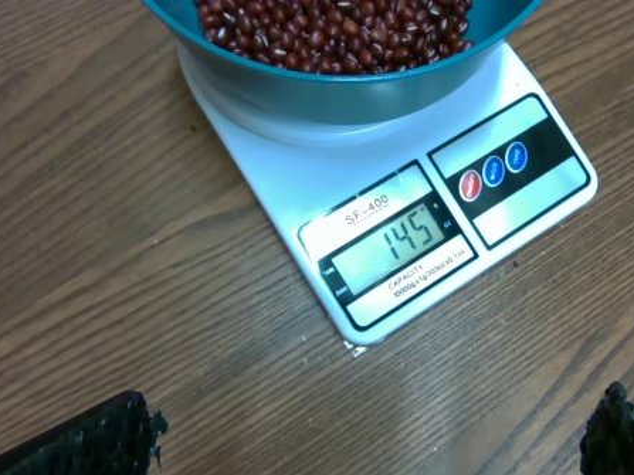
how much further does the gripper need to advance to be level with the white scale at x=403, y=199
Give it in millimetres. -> ~139 millimetres
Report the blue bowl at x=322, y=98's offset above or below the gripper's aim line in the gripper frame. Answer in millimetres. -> up by 52 millimetres
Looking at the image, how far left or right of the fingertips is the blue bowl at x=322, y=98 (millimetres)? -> left by 18 millimetres
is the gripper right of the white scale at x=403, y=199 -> no
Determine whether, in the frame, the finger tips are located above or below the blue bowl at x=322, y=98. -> below
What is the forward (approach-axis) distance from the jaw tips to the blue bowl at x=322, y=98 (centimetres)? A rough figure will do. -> ~9 centimetres
